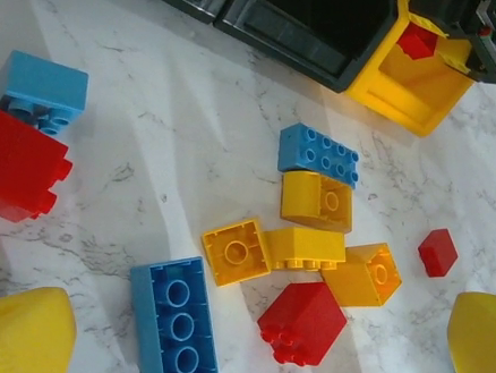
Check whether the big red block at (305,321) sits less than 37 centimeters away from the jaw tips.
Yes
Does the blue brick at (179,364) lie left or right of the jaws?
My answer: left.
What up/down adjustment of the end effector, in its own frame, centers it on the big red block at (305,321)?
It's 12.6 centimeters down.
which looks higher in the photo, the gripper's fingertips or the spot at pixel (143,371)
The gripper's fingertips are higher in the photo.
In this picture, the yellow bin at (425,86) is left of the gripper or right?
Easy: right.
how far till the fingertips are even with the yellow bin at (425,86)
33.7 centimeters forward.
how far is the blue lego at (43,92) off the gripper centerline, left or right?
That's 9.2 centimeters to the left.
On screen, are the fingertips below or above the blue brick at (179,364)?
The fingertips appear above the blue brick at (179,364) in the photo.
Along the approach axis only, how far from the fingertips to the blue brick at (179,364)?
7.2 centimeters or so.
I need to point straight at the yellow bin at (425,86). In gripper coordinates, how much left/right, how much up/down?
Shift 15.1 centimeters to the right and 6.0 centimeters down.
